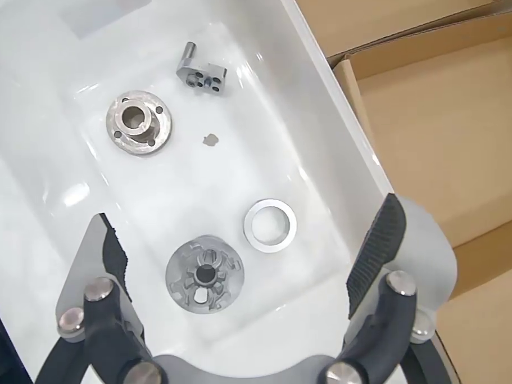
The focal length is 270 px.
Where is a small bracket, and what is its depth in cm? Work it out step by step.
Pixel: (203, 71)
Endpoints: (180, 60), (225, 77)
Size in the image = sqrt((225 - 180)^2 + (77 - 60)^2) = 48 px
Physical size: about 4.1 cm
Distance from the camera = focal length * physical size / size in the image = 270 * 4.1 / 48 = 23.1 cm
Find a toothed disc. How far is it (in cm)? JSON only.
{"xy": [205, 276], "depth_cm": 20.1}
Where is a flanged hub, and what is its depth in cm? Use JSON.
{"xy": [137, 122], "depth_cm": 23.1}
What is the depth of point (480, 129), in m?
0.29
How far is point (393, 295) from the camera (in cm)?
7.2
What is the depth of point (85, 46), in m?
0.23
